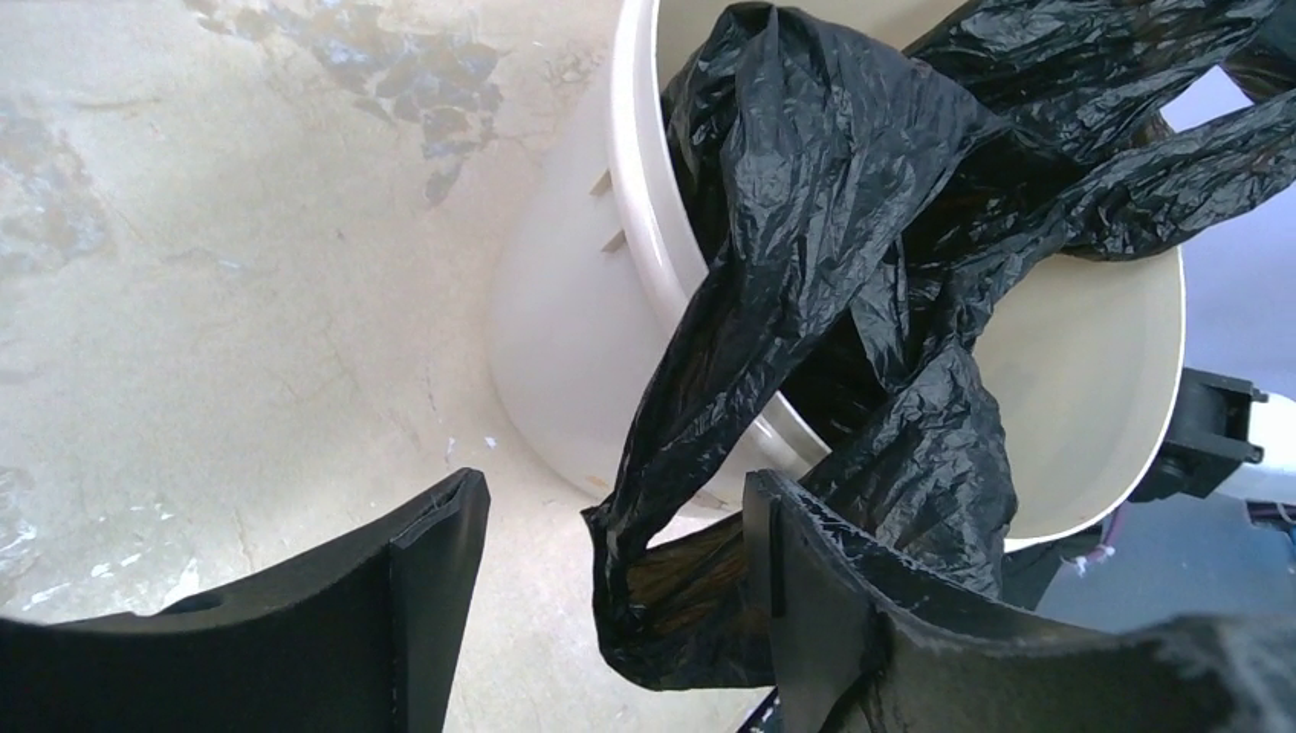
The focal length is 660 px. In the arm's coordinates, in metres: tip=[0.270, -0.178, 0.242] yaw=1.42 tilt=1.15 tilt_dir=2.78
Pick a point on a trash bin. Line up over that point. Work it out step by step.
Trash bin: pixel (601, 274)
Where the gripper would land: (623, 483)
Offset right in the image ≈ 0.003 m
Offset up in the image ≈ 0.062 m
Image right, in the arm's axes = (cos(yaw), sin(yaw)) = (cos(1.42), sin(1.42)) = (0.150, 0.989)
Image up, in the arm's axes = (-sin(yaw), cos(yaw)) = (-0.989, 0.150)
Move = offset right · image right + offset up · image up = 0.003 · (0.150, 0.989) + 0.062 · (-0.989, 0.150) = (-0.061, 0.012) m
Goal = tip + move = (0.270, -0.178) + (-0.061, 0.012) = (0.209, -0.166) m
Length of the move = √((-0.061)² + 0.012²) = 0.062 m
Already lined up (within 0.02 m)? 0.062 ≥ 0.02, so no
